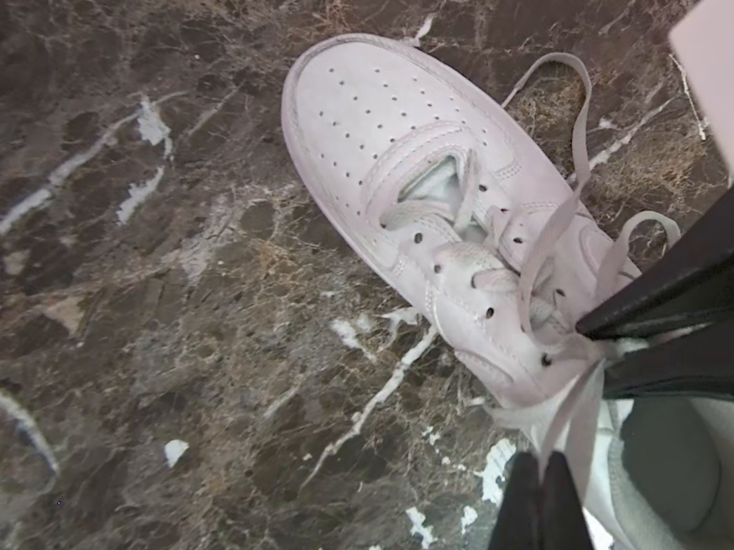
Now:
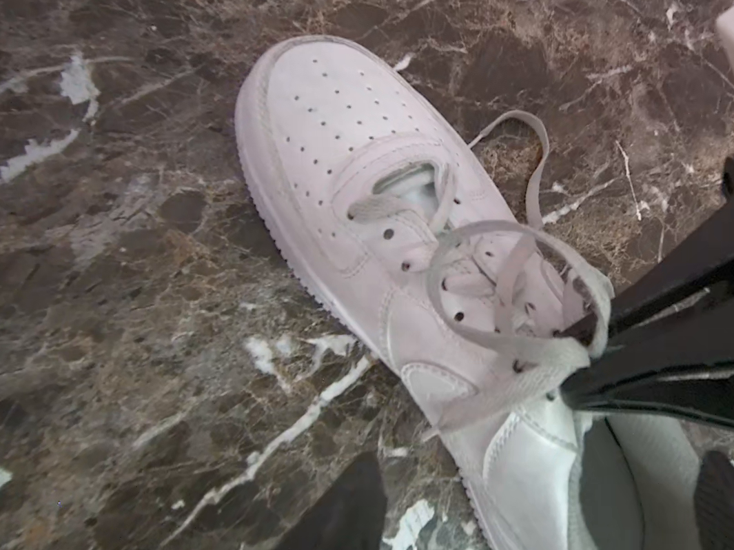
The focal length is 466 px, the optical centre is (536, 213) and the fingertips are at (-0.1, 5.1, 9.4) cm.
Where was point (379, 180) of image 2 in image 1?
[403, 186]
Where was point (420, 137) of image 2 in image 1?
[441, 126]
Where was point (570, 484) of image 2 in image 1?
[610, 462]
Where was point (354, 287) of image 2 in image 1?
[402, 283]
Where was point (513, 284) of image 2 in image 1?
[537, 275]
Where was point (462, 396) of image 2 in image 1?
[503, 384]
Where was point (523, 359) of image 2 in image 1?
[550, 353]
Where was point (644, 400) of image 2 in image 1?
[675, 390]
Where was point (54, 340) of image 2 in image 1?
[190, 343]
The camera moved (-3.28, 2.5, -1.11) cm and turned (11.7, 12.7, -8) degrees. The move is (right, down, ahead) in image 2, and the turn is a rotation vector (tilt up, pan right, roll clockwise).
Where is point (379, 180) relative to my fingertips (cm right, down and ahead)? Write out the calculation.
Match in image 1: (403, 186)
Lens distortion: small
With the camera's turn undone = (403, 186) rotated by (-11.7, -12.7, 8) degrees = (279, 256)
Parallax in x = 279 - 379 = -100 px
Pixels from centre = 279 - 536 = -257 px
Depth = (focal length × move right - pixels from centre × move ahead) / parallax = (466 × (-3.28) - (-257) × (-1.11)) / (-100) = (-1528.48 - 285.27) / (-100) = -1813.75 / (-100) = 18.1 cm
Right of the camera = (x - centre x) × depth / focal length = (379 - 536) × 18.1 / 466 = -6.1 cm
Down from the camera = (y - centre y) × depth / focal length = (180 - 213) × 18.1 / 466 = -1.3 cm
Offset = (right, down, depth) - fingertips = (-6.1, -1.3, 18.1) - (-0.1, 5.1, 9.4) = (-6.0, -6.4, 8.7) cm
Between the fingers? no
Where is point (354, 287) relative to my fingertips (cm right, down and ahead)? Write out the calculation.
Match in image 1: (402, 283)
Lens distortion: small
With the camera's turn undone = (402, 283) rotated by (-11.7, -12.7, 8) degrees = (252, 367)
Parallax in x = 252 - 354 = -102 px
Pixels from centre = 252 - 536 = -284 px
Depth = (focal length × move right - pixels from centre × move ahead) / parallax = (466 × (-3.28) - (-284) × (-1.11)) / (-102) = (-1528.48 - 315.24) / (-102) = -1843.72 / (-102) = 18.1 cm
Right of the camera ≈ -7.0 cm
Down from the camera ≈ 2.7 cm
Offset = (right, down, depth) - fingertips = (-7.0, 2.7, 18.1) - (-0.1, 5.1, 9.4) = (-6.9, -2.4, 8.7) cm
Between the fingers? no
